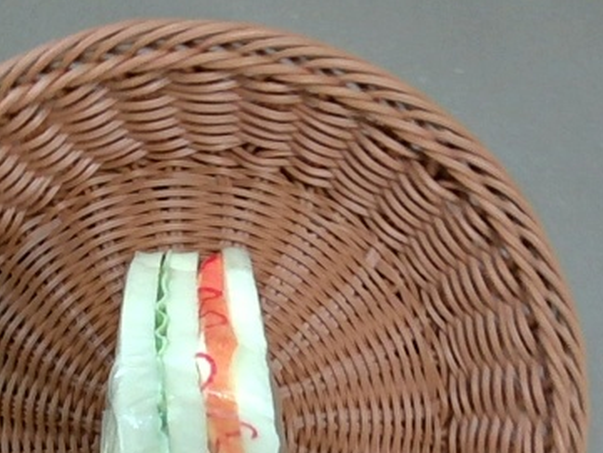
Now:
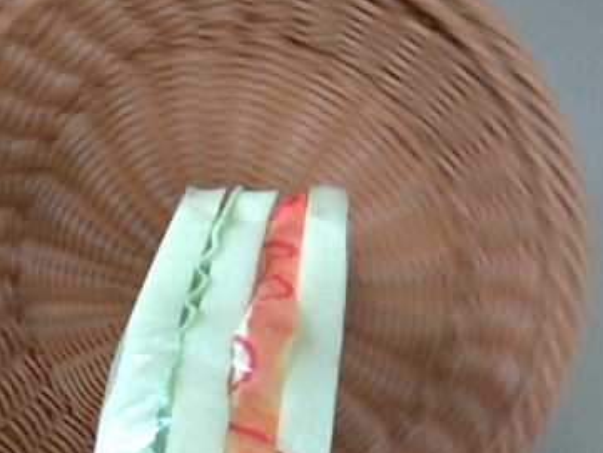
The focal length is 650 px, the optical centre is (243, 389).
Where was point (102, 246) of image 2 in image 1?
[53, 363]
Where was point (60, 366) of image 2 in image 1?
out of view
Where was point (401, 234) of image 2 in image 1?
[386, 384]
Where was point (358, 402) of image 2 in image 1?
out of view
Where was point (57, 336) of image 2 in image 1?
out of view
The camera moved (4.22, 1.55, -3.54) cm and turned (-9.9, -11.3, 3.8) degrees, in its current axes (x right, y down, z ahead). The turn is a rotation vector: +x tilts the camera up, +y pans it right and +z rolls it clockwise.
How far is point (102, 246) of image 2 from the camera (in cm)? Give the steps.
Match in image 1: (53, 363)
Lens distortion: small
Without the rotation = (53, 363) rotated by (9.9, 11.3, -3.8) degrees = (179, 260)
Disparity in x = 179 − 102 = 77 px
Pixels from centre = 179 − 243 = -64 px
Depth = (focal length × move right − pixels from centre × move ahead) / disparity = (650 × 4.22 − (-64) × (-3.54)) / 77 = (2743 − 226.56) / 77 = 2516.44 / 77 = 32.7 cm
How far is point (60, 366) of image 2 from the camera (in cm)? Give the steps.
Match in image 1: out of view, so can't triangulate
Estimated depth ≈ 33.6 cm
